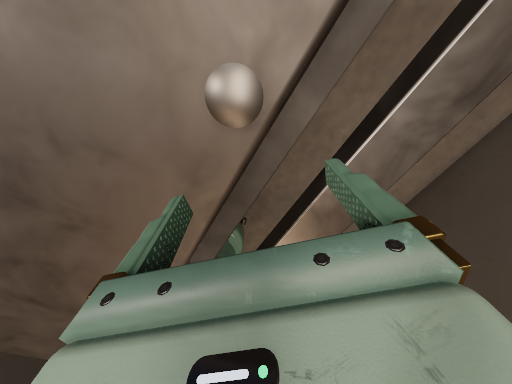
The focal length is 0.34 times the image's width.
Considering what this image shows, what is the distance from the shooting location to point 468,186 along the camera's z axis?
0.887 meters

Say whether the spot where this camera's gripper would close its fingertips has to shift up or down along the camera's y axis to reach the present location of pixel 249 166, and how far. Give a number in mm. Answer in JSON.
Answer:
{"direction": "up", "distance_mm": 27}

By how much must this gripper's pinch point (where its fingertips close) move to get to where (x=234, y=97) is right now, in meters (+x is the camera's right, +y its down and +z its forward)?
(-0.013, -0.060, -0.026)

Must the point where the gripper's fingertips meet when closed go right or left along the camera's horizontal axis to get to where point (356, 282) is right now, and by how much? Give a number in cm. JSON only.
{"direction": "right", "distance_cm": 2.7}

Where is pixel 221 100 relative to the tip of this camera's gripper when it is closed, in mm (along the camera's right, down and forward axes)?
(-21, -58, -25)

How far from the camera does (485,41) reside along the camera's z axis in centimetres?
13.8

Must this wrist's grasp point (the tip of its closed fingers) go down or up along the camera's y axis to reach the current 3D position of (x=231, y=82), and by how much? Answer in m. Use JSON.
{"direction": "up", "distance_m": 0.067}

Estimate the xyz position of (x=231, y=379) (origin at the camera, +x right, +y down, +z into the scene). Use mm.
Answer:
(-5, 36, 37)

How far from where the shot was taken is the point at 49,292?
0.245 meters

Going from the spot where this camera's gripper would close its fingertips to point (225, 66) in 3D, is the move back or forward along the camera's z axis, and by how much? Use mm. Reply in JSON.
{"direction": "back", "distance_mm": 31}

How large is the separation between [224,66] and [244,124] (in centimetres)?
3.7

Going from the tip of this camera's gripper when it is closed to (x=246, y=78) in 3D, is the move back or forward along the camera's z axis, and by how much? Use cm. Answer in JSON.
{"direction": "back", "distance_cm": 2.9}

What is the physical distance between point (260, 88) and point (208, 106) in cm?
3.7

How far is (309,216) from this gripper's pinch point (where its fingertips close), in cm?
9.0

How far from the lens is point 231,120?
0.136m

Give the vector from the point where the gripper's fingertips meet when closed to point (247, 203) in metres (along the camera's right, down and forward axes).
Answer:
(-0.009, 0.017, 0.091)

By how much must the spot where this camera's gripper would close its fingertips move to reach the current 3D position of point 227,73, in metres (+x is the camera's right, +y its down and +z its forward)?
(-0.017, -0.073, -0.031)

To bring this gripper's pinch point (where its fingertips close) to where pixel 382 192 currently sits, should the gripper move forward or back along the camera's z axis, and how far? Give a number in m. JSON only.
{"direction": "back", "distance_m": 0.058}

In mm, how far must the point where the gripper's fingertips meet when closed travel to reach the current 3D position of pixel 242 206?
97

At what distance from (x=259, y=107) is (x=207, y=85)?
0.121ft
